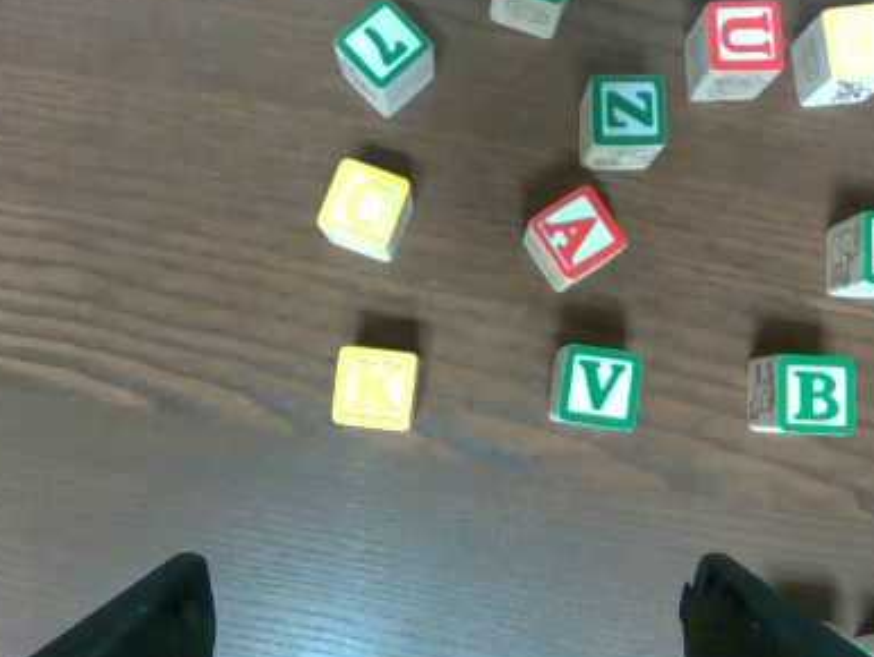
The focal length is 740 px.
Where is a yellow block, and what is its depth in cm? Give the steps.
Position in the image: (374, 395)
Edge pixels: (370, 426), (379, 349)
Size in the image = sqrt((379 - 370)**2 + (426 - 349)**2) = 78 px
True size ~ 3.0 cm
Depth = focal length * true size / size in the image = 740 * 3.0 / 78 = 28.5 cm
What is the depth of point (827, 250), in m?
0.317
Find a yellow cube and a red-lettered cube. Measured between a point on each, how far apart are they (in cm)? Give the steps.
Yellow cube: pixel (363, 216), depth ~ 29.2 cm
Red-lettered cube: pixel (576, 239), depth ~ 28.9 cm
Difference across the image ~ 8.4 cm
Depth difference = 29.2 - 28.9 = 0.3 cm
Straight-line distance = sqrt(difference across the image**2 + depth difference**2) = sqrt(8.4**2 + 0.3**2) = 8.4 cm
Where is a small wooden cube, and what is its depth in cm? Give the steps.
Position in the image: (847, 46)
Edge pixels: (842, 7), (854, 103)
Size in the image = sqrt((854 - 842)**2 + (103 - 7)**2) = 97 px
True size ~ 4.0 cm
Depth = focal length * true size / size in the image = 740 * 4.0 / 97 = 30.5 cm
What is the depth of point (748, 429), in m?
0.311
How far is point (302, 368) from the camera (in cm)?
31.6
